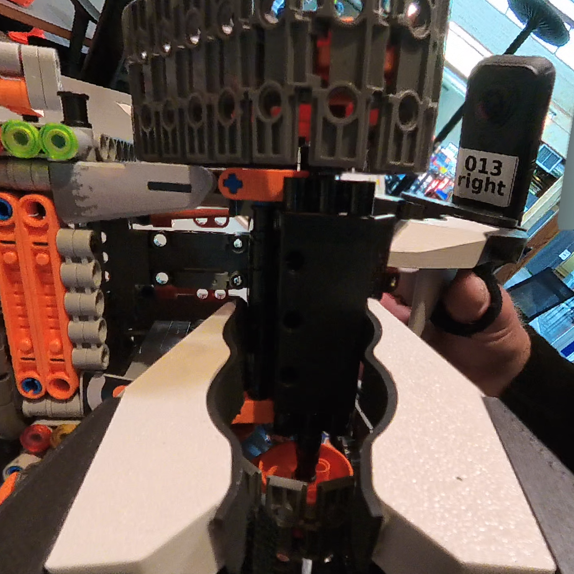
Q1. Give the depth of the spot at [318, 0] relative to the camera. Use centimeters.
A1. 9.2 cm

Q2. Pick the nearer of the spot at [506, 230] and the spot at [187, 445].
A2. the spot at [187, 445]

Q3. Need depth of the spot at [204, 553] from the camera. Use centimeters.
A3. 6.4 cm

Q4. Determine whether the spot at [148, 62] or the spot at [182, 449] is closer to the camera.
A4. the spot at [182, 449]

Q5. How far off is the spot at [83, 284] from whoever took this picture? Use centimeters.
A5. 12.8 cm

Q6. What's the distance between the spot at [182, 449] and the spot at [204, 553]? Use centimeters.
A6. 1.9 cm

